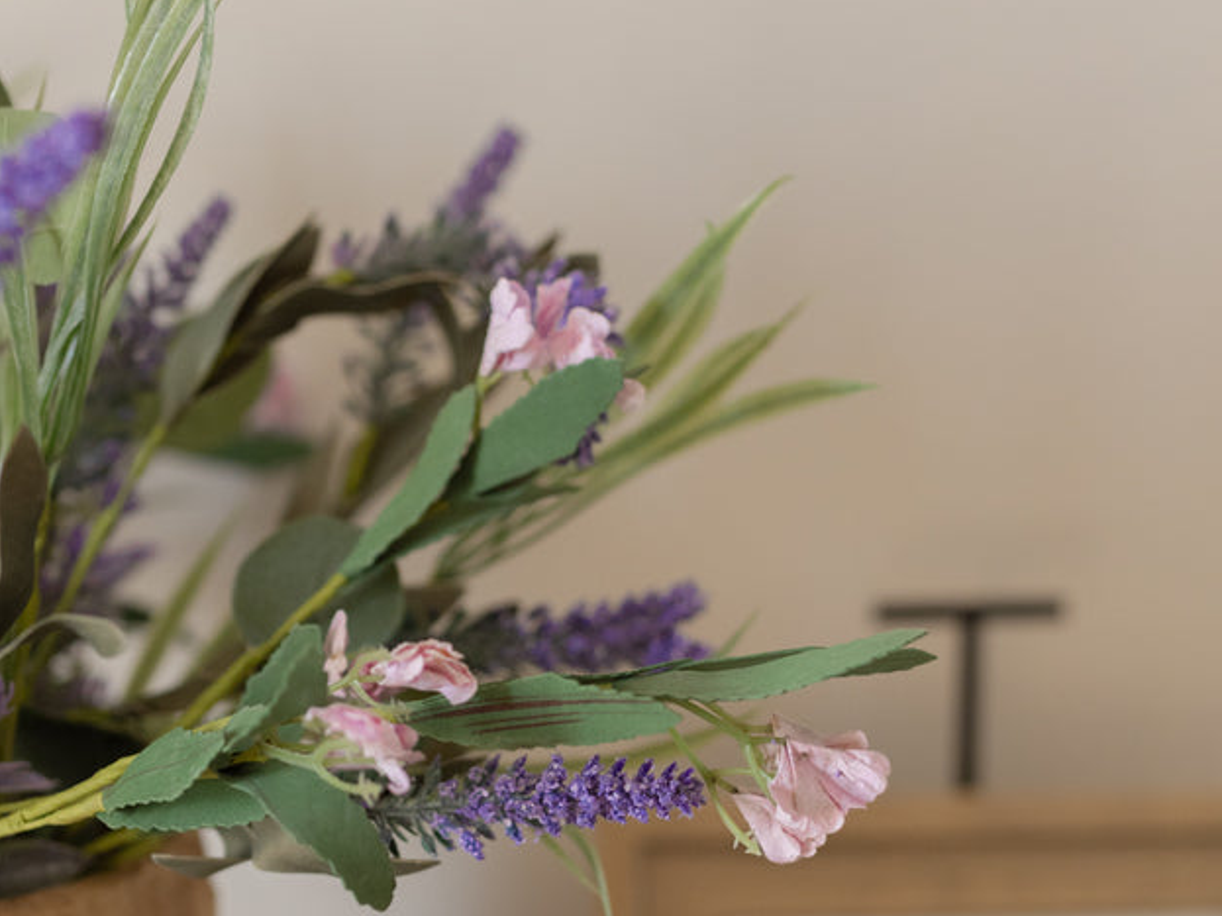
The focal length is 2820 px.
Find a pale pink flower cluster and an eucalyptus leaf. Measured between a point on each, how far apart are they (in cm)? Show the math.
Pale pink flower cluster: at (375, 687), depth ≈ 53.2 cm
Eucalyptus leaf: at (10, 542), depth ≈ 53.8 cm
Difference in the image plane ≈ 7.5 cm
Depth difference = 53.8 - 53.2 = 0.6 cm
Total distance = √(difference in the image plane² + depth difference²) = √(7.5² + 0.6²) = 7.5 cm
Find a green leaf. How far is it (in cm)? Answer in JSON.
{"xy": [773, 667], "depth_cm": 51.4}
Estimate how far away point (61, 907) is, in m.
0.582
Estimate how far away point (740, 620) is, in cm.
80.6
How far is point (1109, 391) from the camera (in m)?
0.806
